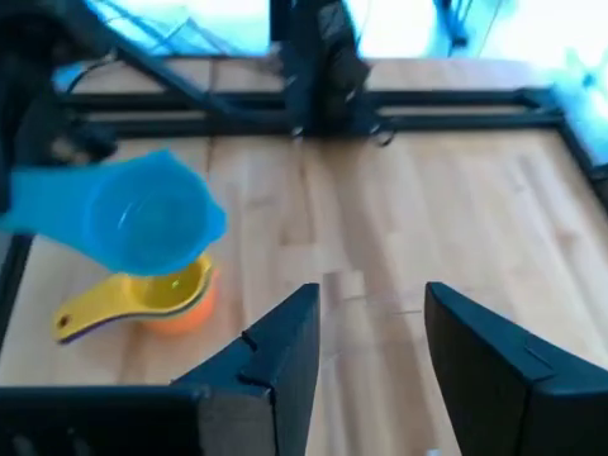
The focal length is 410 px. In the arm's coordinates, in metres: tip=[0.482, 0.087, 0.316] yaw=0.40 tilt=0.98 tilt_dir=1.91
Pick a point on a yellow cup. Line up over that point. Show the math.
Yellow cup: pixel (169, 302)
Spot straight below the gripper: below the image
Offset right in the image ≈ -0.148 m
Offset up in the image ≈ 0.123 m
Image right, in the arm's axes = (cos(yaw), sin(yaw)) = (cos(0.40), sin(0.40)) = (0.921, 0.389)
Image up, in the arm's axes = (-sin(yaw), cos(yaw)) = (-0.389, 0.921)
Move = offset right · image right + offset up · image up = -0.148 · (0.921, 0.389) + 0.123 · (-0.389, 0.921) = (-0.184, 0.056) m
New position = tip + move = (0.482, 0.087) + (-0.184, 0.056) = (0.298, 0.143) m
Distance to move = √((-0.184)² + 0.056²) = 0.192 m
Lined up to begin with (within 0.02 m)? 0.192 ≥ 0.02, so no
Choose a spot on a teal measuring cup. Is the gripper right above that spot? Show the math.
Teal measuring cup: pixel (132, 210)
Spot straight below the gripper: below the image
Offset right in the image ≈ -0.117 m
Offset up in the image ≈ 0.092 m
Image right, in the arm's axes = (cos(yaw), sin(yaw)) = (cos(0.40), sin(0.40)) = (0.921, 0.389)
Image up, in the arm's axes = (-sin(yaw), cos(yaw)) = (-0.389, 0.921)
Move = offset right · image right + offset up · image up = -0.117 · (0.921, 0.389) + 0.092 · (-0.389, 0.921) = (-0.144, 0.039) m
New position = tip + move = (0.482, 0.087) + (-0.144, 0.039) = (0.338, 0.126) m
Distance to move = √((-0.144)² + 0.039²) = 0.149 m
Lined up (within 0.02 m)? 0.149 ≥ 0.02, so no
